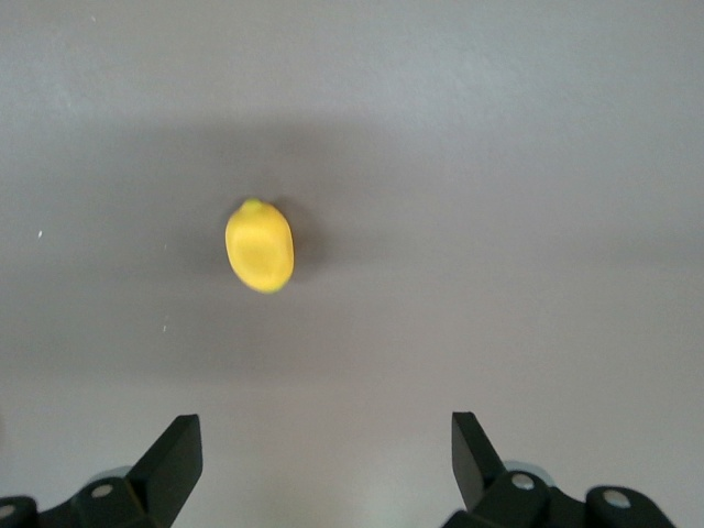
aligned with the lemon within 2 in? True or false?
False
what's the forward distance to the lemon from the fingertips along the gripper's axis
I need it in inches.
9.3 in
